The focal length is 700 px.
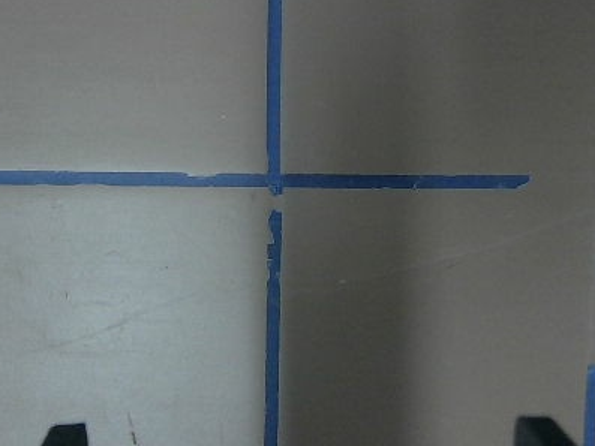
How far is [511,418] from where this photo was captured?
1.799ft

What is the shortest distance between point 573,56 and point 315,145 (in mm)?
194

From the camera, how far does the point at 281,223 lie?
1.673 feet

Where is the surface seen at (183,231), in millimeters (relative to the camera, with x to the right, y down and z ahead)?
(-83, 6, 505)

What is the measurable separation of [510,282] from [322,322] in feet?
0.463

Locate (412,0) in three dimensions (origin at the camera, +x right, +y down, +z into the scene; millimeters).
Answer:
(81, -156, 490)

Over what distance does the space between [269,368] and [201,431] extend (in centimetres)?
7.0

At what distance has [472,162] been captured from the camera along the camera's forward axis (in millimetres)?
514

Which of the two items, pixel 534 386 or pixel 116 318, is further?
pixel 534 386

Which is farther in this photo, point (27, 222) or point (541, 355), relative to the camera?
point (541, 355)

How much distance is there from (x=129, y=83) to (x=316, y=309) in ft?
0.698

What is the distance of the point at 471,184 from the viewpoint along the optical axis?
516mm

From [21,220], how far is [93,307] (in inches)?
3.22

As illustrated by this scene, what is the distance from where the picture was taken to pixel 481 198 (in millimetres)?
519

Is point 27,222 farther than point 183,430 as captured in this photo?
No

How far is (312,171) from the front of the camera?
0.506m

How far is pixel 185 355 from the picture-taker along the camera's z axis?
52.1cm

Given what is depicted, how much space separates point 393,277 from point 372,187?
69mm

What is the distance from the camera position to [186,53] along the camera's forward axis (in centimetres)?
48.3

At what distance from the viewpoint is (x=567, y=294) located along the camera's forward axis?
1.759 feet

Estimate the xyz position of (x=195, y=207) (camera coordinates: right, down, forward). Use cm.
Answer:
(-7.4, -1.1, 50.3)
